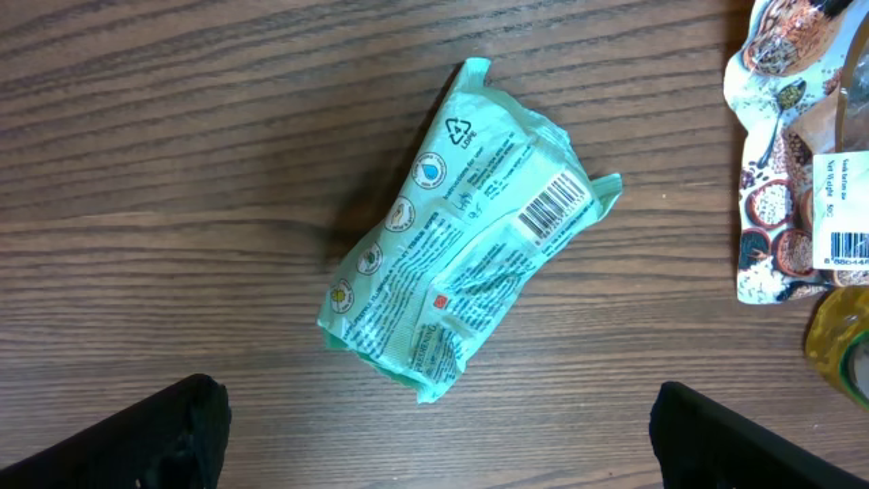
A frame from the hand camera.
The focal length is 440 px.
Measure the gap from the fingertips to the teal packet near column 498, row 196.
approximately 8.8 cm

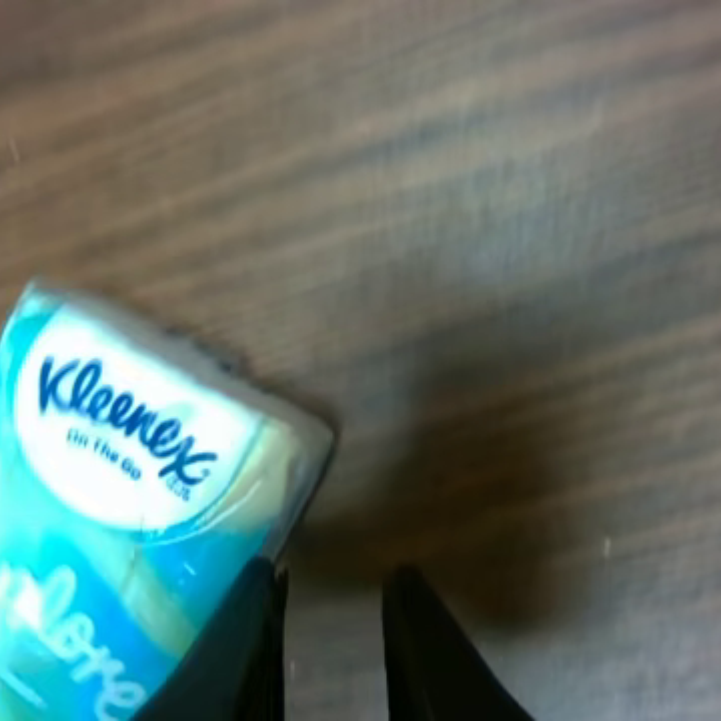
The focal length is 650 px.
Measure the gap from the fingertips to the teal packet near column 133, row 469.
approximately 3.6 cm

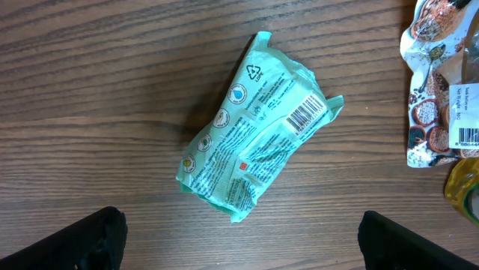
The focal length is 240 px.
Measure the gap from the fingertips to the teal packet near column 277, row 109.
approximately 8.8 cm

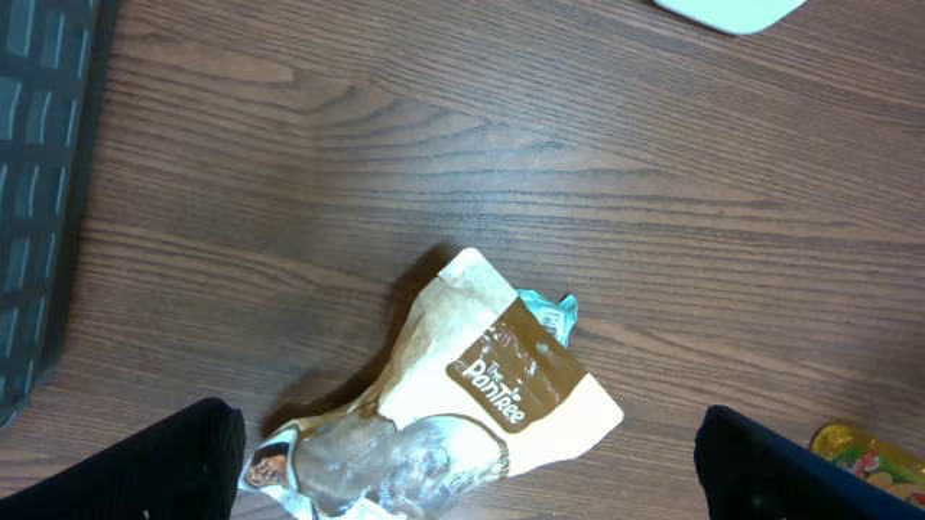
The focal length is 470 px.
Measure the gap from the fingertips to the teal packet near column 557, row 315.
approximately 24.4 cm

